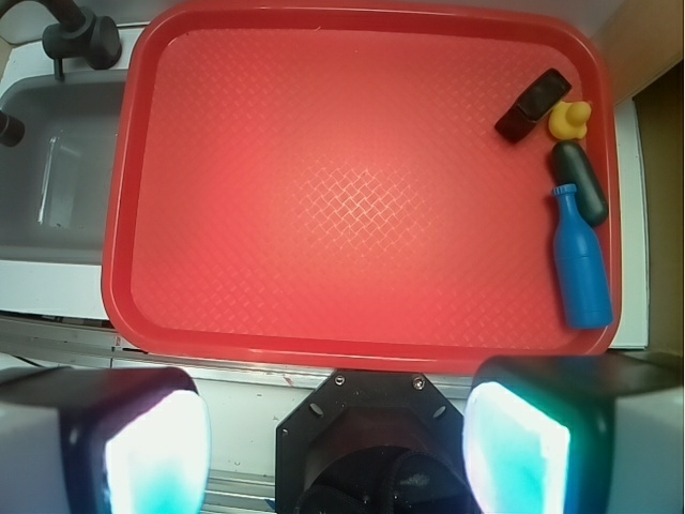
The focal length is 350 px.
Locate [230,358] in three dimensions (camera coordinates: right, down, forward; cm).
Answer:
(-7.2, 7.3, 26.7)

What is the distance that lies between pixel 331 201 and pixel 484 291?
14.0 cm

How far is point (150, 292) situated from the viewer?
0.284 metres

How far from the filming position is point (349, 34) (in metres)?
0.296

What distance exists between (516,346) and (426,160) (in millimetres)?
163

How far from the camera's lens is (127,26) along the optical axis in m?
0.318

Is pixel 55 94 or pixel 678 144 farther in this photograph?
pixel 55 94

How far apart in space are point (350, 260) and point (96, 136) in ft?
0.859

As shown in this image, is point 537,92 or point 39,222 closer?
point 537,92

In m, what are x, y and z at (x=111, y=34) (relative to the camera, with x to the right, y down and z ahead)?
(-0.195, -0.207, 0.299)

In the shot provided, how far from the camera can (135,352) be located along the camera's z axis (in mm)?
294

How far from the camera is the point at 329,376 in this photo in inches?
10.23

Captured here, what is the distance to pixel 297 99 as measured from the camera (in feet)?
0.962

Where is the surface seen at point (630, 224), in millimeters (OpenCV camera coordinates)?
(252, -31, 271)

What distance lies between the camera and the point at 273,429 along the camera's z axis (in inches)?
11.02

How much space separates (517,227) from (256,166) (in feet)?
0.711

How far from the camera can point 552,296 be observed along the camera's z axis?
0.272 m

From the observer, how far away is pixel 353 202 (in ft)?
0.931

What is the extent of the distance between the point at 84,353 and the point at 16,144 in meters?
0.213

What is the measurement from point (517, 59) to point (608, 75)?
0.246ft
